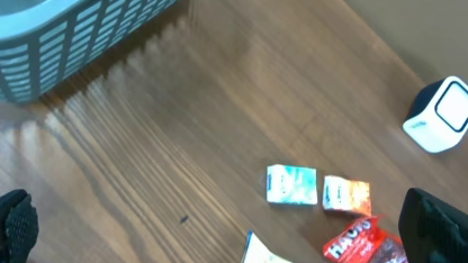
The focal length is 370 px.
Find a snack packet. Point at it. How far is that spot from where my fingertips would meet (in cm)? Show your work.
Where the fingertips would meet: at (216, 209), depth: about 9.5 cm
Snack packet: at (347, 193), depth: about 56.1 cm
Forward = object depth - fingertip depth = 56.1 - 9.5 = 46.6 cm
Right of the fingertips: about 19.7 cm
Down from the fingertips: about 14.2 cm
Distance = sqrt(forward^2 + right^2 + down^2) = sqrt(46.6^2 + 19.7^2 + 14.2^2) = 52.5 cm
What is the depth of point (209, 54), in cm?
60.2
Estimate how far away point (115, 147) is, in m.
0.49
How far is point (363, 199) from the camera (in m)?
0.57
